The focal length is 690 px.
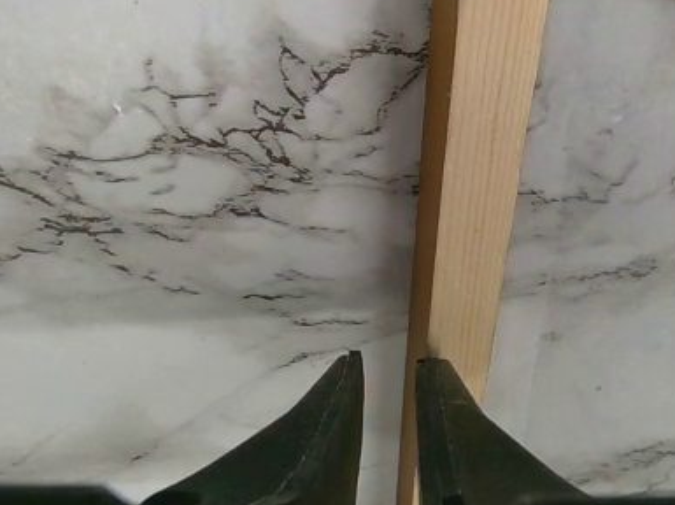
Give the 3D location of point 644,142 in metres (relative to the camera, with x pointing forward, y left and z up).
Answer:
(0.149, -0.069, 0.025)

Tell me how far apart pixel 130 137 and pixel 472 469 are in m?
0.095

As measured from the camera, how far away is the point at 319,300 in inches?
6.49

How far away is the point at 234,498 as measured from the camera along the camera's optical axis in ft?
0.247

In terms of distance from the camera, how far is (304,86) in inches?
5.42

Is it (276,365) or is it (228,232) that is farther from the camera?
(276,365)

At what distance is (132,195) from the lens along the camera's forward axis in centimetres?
14.7

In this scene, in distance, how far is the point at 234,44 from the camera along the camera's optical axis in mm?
133

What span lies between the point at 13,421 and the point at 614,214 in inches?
6.11

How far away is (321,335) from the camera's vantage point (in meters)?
0.171

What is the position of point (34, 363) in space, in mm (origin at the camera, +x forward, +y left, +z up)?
(168, 70, -26)

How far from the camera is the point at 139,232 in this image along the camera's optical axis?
15.2 centimetres

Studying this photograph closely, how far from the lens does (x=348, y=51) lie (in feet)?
0.441

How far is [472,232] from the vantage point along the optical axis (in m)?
0.140

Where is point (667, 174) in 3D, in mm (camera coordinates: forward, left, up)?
(153, -77, 18)

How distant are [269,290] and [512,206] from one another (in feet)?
0.195

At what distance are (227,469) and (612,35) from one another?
11.1 centimetres

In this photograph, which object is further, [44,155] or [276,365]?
[276,365]

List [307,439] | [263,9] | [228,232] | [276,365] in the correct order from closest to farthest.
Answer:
1. [307,439]
2. [263,9]
3. [228,232]
4. [276,365]

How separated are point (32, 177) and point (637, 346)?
0.503ft

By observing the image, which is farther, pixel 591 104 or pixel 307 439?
pixel 591 104

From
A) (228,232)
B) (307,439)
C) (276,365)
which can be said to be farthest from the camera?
(276,365)

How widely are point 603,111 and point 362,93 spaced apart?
5.3 cm
